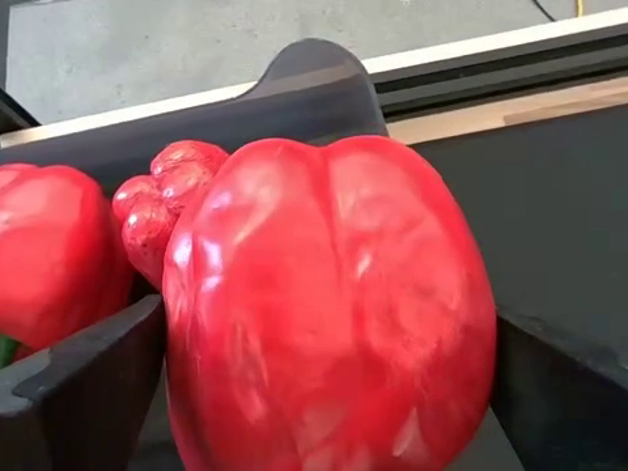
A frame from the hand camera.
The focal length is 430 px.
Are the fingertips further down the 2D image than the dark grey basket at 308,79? yes
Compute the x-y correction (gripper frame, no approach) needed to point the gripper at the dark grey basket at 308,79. 0.001 meters right / 0.058 meters up
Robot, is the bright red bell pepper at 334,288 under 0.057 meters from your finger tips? yes
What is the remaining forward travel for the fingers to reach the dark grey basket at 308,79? 0.071 meters
